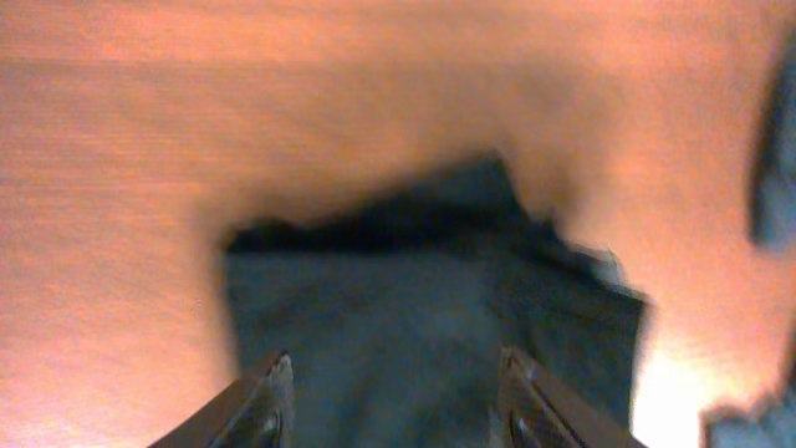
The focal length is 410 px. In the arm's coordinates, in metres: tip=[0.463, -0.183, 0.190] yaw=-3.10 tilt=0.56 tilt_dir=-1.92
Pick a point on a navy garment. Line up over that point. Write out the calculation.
Navy garment: at (393, 293)
Where the gripper would land: (333, 288)
Offset right in the picture ≈ 0.044 m
Offset up in the picture ≈ -0.004 m
Picture right, in the arm's axes = (cos(yaw), sin(yaw)) = (cos(-3.10), sin(-3.10)) = (-0.999, -0.042)
Picture up, in the arm's axes = (-sin(yaw), cos(yaw)) = (0.042, -0.999)
Move = offset right × picture right + offset up × picture up = 0.044 × (-0.999, -0.042) + (-0.004) × (0.042, -0.999) = (-0.044, 0.002) m
Target = tip + move = (0.463, -0.183) + (-0.044, 0.002) = (0.419, -0.181) m
Distance to move = √((-0.044)² + 0.002²) = 0.044 m
Lined up to begin with (within 0.02 m)? 0.044 ≥ 0.02, so no
